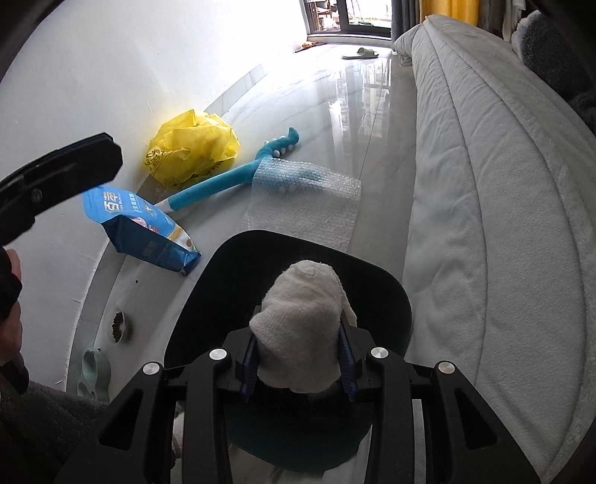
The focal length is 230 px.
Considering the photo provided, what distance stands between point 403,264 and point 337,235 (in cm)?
17.2

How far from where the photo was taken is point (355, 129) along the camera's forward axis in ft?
2.305

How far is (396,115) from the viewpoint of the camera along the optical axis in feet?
2.344

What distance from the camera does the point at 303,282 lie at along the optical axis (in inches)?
3.76

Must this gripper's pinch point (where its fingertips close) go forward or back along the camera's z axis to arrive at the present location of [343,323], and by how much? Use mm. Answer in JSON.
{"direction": "back", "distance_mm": 31}

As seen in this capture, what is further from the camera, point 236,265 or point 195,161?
point 195,161

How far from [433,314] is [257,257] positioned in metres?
0.192

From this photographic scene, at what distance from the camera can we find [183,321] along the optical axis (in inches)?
8.76

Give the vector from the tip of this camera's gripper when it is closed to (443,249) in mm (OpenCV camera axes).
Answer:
(115, -38, 26)

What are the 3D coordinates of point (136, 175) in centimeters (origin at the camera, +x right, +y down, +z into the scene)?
(-57.5, -27.0, 63.2)

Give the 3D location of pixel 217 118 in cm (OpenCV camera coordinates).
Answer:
(-32.2, -52.9, 76.5)

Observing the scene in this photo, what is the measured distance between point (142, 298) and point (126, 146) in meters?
0.512

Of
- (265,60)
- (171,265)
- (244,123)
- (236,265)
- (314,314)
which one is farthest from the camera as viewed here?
(265,60)

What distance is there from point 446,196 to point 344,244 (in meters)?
0.363

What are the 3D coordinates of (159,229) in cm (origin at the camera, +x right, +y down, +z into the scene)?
(-32.5, -5.2, 46.6)

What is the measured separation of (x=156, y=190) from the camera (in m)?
0.698

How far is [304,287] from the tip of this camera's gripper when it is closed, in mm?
41

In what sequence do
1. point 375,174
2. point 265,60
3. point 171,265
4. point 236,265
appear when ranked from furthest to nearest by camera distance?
point 265,60, point 375,174, point 171,265, point 236,265

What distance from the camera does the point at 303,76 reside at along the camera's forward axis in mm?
977

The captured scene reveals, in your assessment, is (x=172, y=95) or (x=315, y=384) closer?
(x=315, y=384)

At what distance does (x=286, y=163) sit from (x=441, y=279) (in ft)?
1.854

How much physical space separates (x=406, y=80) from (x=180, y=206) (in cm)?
121.3

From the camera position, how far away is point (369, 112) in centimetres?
74.1

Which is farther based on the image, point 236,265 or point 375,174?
point 375,174

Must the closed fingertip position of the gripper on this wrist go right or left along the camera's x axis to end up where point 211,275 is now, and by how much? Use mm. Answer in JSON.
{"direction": "left", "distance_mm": 98}

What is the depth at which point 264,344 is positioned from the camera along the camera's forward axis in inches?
3.42

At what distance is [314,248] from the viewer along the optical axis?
0.229 meters
